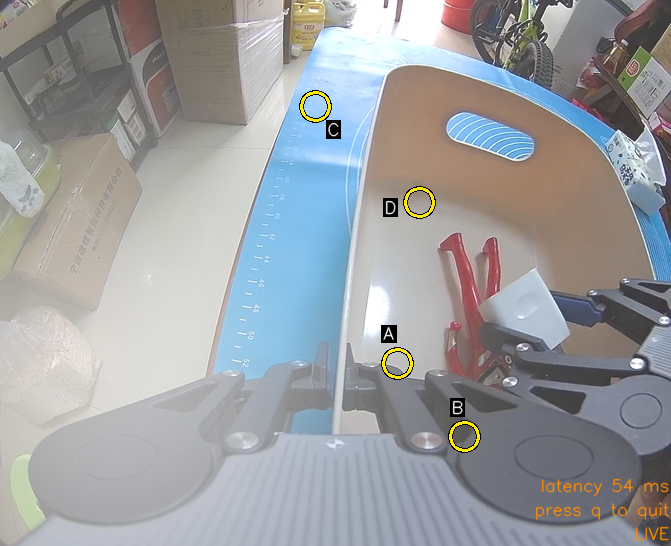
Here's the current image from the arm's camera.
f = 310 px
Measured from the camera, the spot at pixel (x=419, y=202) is 0.265 m away.
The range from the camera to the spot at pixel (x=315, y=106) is 0.315 m.
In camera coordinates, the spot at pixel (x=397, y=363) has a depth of 0.211 m.
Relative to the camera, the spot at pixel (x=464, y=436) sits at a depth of 0.062 m.
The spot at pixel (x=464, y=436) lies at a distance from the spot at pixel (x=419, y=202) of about 0.231 m.
